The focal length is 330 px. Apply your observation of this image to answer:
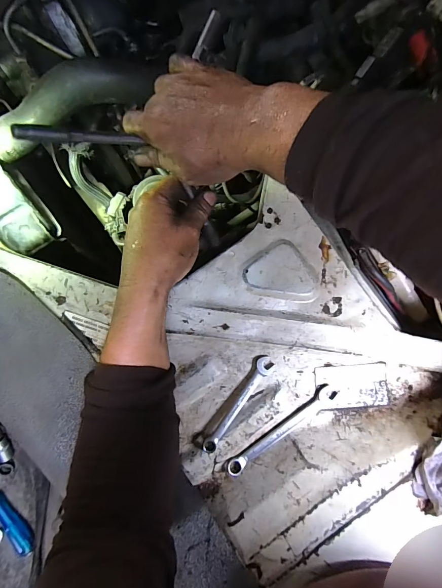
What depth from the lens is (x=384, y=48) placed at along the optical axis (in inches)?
13.33

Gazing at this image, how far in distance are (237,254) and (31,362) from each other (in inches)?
10.11

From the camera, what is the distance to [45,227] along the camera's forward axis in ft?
1.351

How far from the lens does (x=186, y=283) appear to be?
1.242 feet

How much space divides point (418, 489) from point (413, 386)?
112mm

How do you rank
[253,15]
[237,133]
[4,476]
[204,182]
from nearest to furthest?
1. [237,133]
2. [204,182]
3. [253,15]
4. [4,476]

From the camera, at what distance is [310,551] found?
0.358m

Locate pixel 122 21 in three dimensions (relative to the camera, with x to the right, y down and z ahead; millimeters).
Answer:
(-120, -332, 401)

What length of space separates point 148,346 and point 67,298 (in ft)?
0.407

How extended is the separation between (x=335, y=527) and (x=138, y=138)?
0.445 meters

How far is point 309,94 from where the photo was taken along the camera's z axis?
220 mm

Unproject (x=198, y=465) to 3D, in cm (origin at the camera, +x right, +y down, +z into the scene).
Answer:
(-2.6, 19.9, 38.2)

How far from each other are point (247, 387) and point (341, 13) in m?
0.479

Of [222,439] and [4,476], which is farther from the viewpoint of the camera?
[4,476]

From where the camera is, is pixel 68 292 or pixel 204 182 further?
pixel 68 292

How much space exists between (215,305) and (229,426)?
143mm

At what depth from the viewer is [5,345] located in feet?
1.171

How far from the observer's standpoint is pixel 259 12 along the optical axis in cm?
38.9

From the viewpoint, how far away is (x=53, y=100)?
0.379 metres

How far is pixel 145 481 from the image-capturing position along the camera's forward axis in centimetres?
30.0

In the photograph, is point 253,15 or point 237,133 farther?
point 253,15

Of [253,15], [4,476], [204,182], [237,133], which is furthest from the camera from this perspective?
[4,476]

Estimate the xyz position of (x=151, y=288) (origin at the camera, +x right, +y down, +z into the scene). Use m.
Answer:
(-0.065, -0.005, 0.307)
